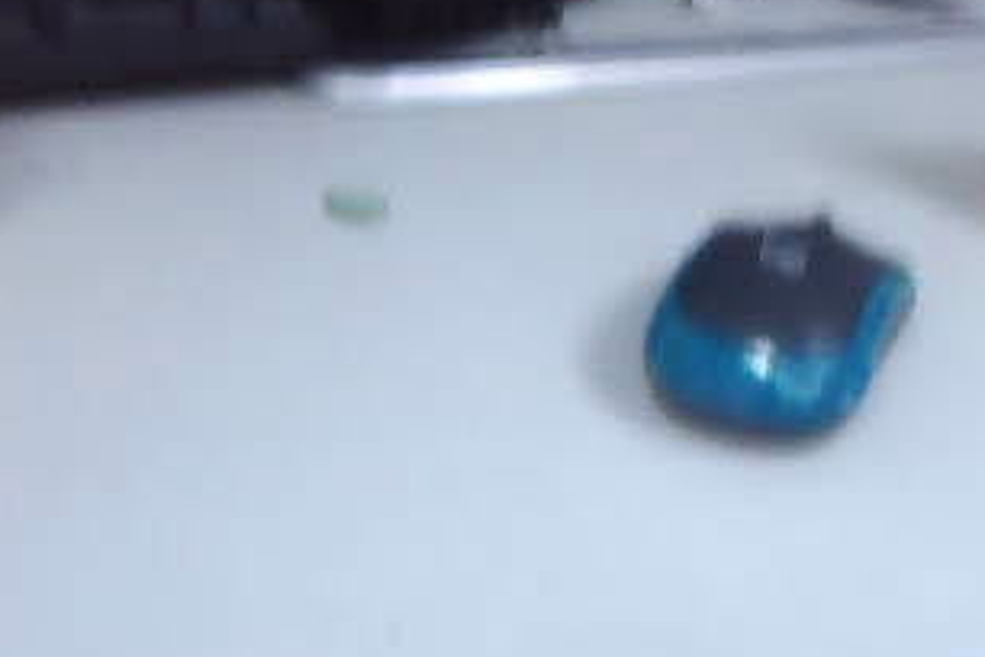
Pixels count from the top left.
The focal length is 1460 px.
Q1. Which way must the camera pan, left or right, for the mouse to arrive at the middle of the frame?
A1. right

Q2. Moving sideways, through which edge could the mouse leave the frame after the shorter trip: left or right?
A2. right

